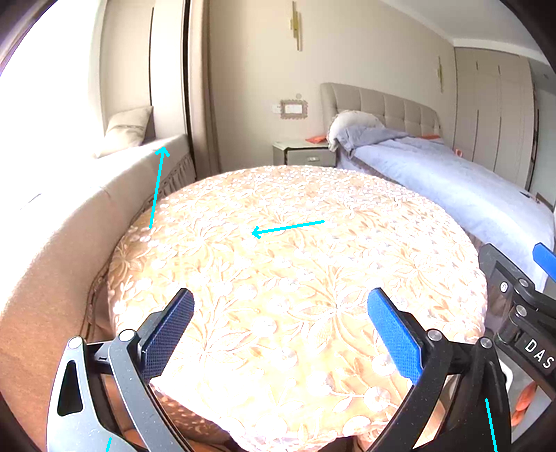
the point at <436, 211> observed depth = 42.3 cm
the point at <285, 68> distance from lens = 152.9 cm
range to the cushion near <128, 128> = 103.6 cm
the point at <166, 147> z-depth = 81.4 cm
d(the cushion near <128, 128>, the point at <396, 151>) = 186.5 cm
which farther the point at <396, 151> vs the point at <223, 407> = the point at <396, 151>
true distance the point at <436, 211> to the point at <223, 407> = 56.0 cm
